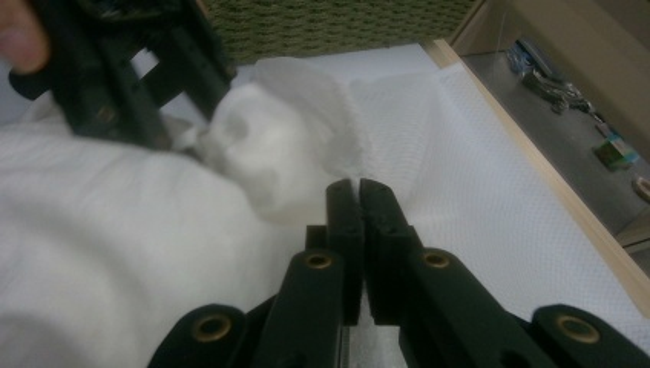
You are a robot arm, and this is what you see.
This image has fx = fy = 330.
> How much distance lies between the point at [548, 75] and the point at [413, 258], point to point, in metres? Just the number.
2.335
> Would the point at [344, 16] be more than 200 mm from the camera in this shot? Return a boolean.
true
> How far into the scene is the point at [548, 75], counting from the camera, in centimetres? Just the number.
191.7
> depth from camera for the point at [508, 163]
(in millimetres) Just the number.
387
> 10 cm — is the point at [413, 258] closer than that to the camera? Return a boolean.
true
